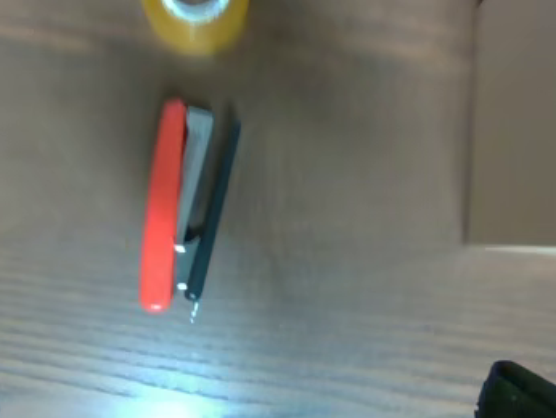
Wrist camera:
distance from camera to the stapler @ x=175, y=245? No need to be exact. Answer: About 250 millimetres.
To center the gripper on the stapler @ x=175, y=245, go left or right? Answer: Pretty sure it's left.
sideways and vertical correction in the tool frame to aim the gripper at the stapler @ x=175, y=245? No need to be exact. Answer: You'd move 27 millimetres to the left and 55 millimetres down.
